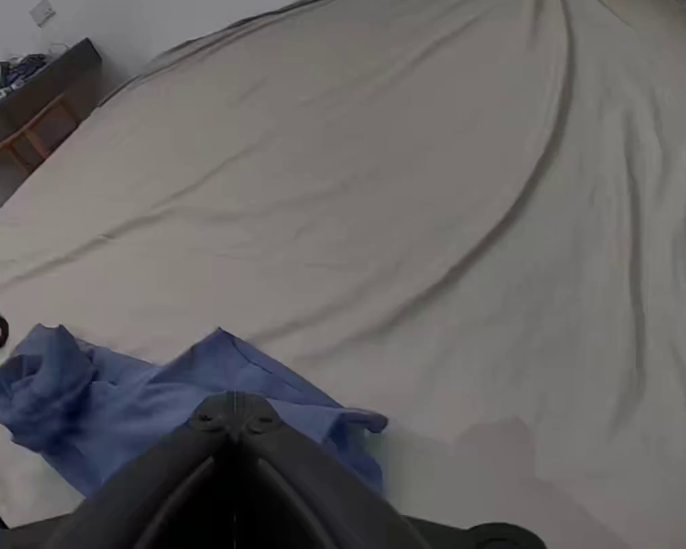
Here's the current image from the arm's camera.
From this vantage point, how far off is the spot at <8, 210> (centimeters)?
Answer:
77.3 cm
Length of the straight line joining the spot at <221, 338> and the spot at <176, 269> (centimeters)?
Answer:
14.9 cm
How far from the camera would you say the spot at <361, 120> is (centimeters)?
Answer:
51.4 cm
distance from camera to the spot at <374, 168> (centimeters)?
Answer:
43.8 cm
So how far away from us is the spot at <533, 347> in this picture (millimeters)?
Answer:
267 mm
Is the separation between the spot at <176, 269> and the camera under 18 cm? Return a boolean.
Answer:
false
